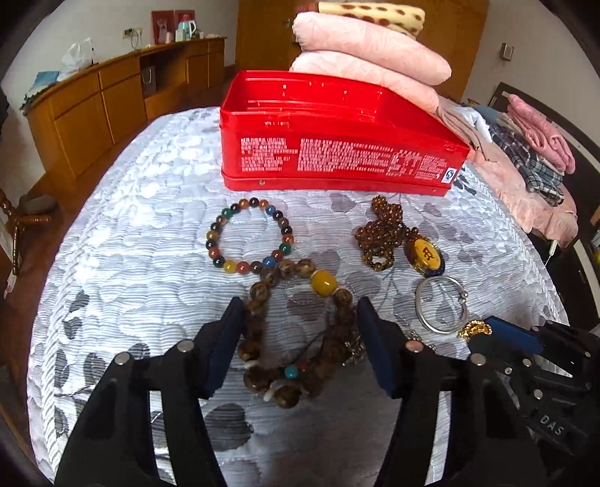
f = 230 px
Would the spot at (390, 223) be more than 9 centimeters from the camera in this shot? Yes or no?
yes
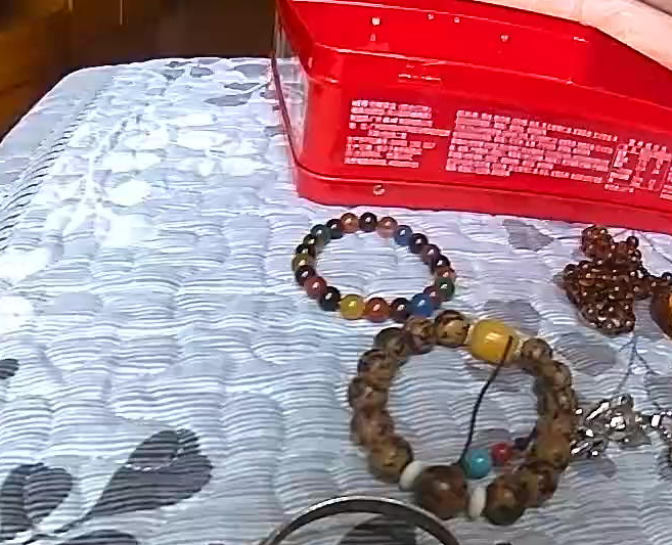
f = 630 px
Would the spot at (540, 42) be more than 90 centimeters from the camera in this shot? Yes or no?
no
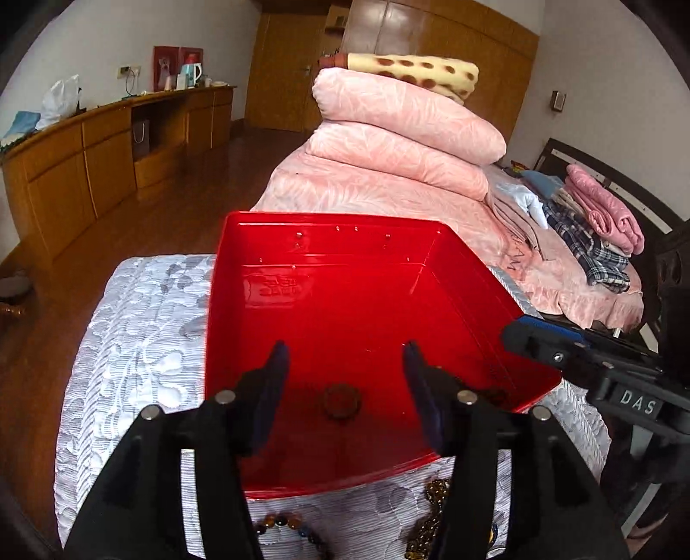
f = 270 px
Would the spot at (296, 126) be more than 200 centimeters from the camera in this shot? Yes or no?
yes
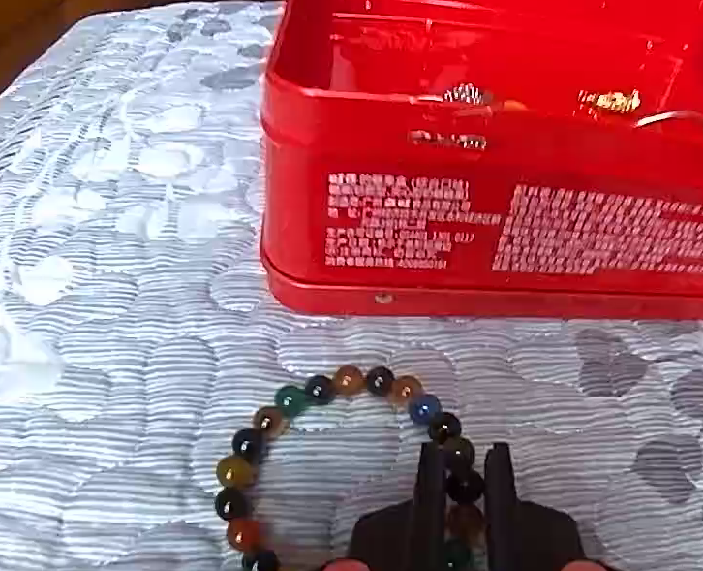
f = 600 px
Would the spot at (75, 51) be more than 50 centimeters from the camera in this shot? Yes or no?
no
